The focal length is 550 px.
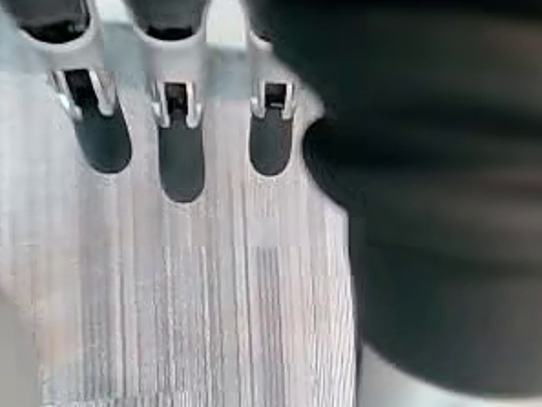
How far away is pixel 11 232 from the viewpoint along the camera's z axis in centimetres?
54.2

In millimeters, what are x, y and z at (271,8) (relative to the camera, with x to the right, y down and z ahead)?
(0, -22, 69)

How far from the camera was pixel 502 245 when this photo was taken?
6.6 centimetres

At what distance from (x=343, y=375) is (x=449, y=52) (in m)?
0.655

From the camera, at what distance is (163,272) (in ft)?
1.966

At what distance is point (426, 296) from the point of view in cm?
5.1

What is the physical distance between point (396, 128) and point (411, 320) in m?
0.024

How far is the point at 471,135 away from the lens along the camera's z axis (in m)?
0.066

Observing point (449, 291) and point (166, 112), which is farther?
point (166, 112)

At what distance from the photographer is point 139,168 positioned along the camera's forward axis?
61.7cm

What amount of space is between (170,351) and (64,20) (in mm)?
510

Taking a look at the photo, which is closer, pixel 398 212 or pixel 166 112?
pixel 398 212

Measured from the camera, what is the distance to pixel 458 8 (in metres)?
0.060

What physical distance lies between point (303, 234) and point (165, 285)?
19.0cm

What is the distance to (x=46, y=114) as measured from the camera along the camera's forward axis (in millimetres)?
590

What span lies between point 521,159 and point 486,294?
0.024 m

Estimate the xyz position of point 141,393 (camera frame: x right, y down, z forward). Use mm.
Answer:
(-138, 200, 557)

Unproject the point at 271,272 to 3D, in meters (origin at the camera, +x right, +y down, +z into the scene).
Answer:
(-0.001, 0.084, 0.658)

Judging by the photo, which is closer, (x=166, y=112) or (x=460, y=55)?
(x=460, y=55)

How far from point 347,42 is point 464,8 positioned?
0.012 m

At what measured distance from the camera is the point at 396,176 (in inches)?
2.64
